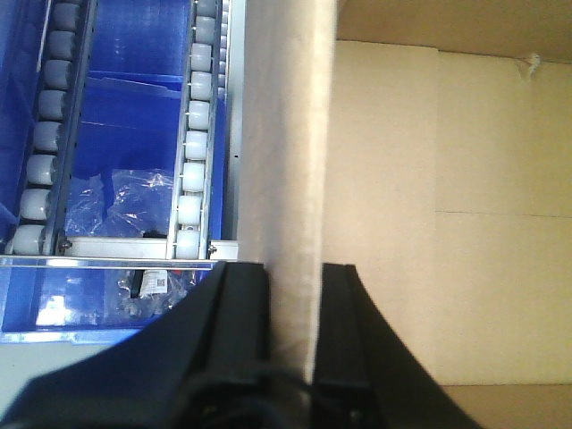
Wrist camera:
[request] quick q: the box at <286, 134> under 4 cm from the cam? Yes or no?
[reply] no
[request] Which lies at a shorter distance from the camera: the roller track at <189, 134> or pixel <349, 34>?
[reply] Pixel <349, 34> is closer.
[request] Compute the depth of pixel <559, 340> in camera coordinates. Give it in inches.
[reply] Looks like 13.4 in.
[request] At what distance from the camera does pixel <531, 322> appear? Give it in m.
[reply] It's 0.341 m away.
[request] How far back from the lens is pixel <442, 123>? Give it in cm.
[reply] It's about 34.5 cm away.
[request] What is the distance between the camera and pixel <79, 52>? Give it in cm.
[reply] Roughly 50.9 cm from the viewpoint.
